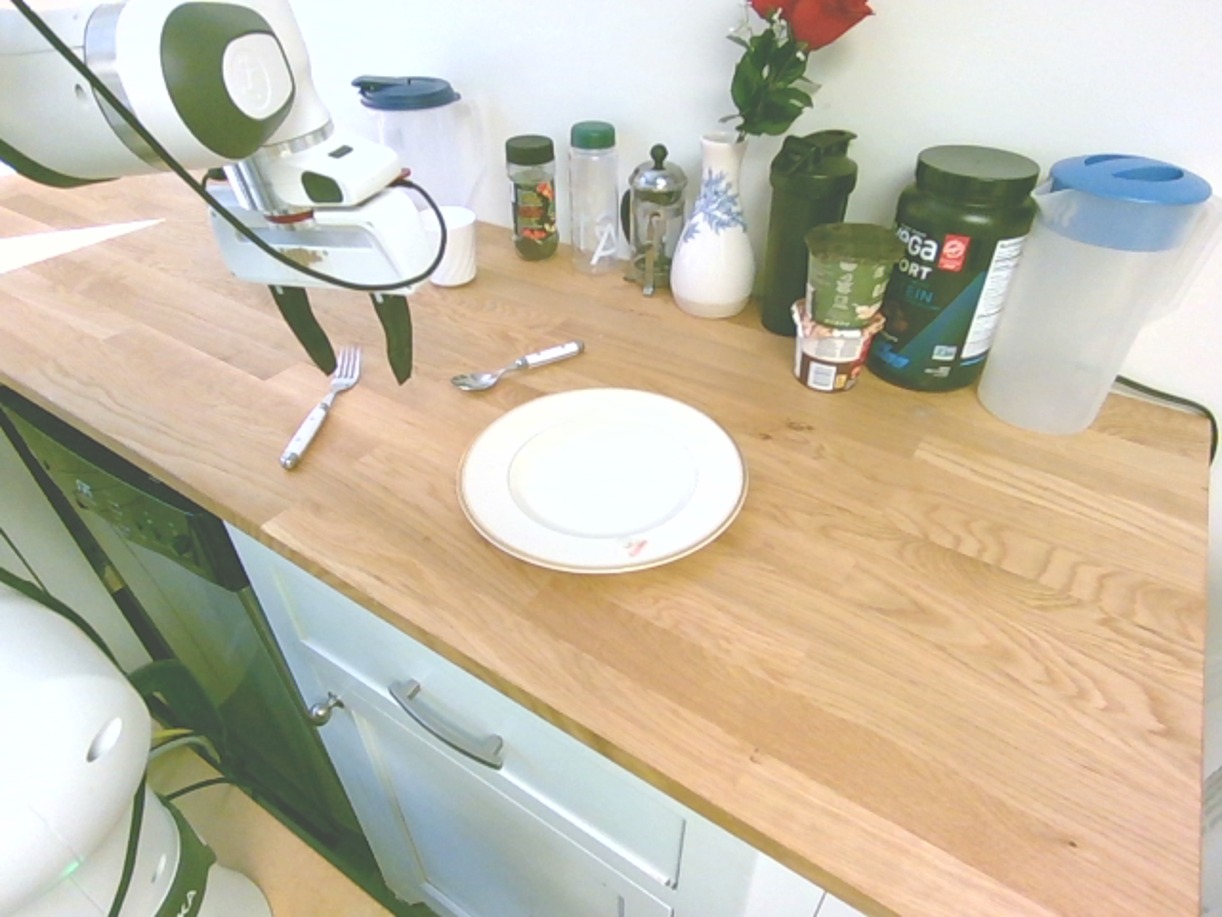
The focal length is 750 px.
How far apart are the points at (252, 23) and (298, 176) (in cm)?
11.1
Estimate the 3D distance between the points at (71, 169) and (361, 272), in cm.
19.4
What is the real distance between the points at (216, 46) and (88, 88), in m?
0.078
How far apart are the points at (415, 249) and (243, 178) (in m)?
0.130
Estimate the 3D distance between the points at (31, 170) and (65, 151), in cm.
3.3
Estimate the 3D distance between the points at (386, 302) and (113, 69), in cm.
23.9
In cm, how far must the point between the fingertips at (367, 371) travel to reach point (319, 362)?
4.6
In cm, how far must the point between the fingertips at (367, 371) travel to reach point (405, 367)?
5.0
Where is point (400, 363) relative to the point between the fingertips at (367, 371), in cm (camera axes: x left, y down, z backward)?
-4.1, -0.3, 3.6
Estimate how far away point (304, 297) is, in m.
0.675
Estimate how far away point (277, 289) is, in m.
0.665
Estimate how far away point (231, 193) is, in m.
0.620
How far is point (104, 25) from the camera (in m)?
0.429
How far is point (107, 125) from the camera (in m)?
0.444
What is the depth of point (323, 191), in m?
0.551
